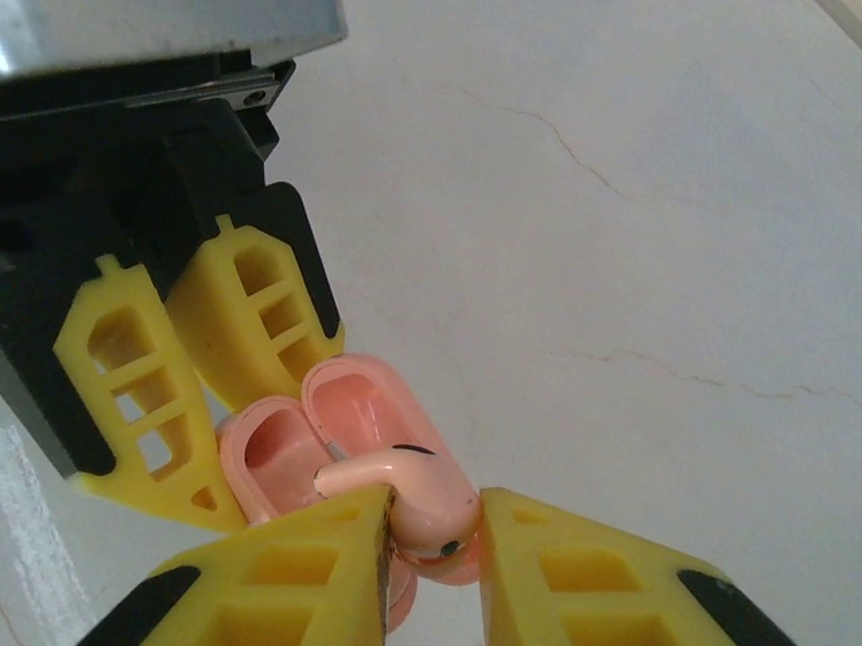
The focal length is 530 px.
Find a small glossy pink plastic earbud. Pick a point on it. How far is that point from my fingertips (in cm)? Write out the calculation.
Where the fingertips would meet: pixel (435, 512), depth ~ 9.4 cm
Small glossy pink plastic earbud: pixel (435, 514), depth ~ 8.1 cm
Forward = object depth - fingertip depth = 8.1 - 9.4 = -1.3 cm
Right of the fingertips ~ 0.0 cm
Down from the fingertips ~ -0.4 cm
Total distance = sqrt(forward**2 + right**2 + down**2) = sqrt((-1.3)**2 + 0.0**2 + (-0.4)**2) = 1.4 cm
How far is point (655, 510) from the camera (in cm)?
25.6
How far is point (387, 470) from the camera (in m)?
0.089
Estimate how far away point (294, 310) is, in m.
0.125
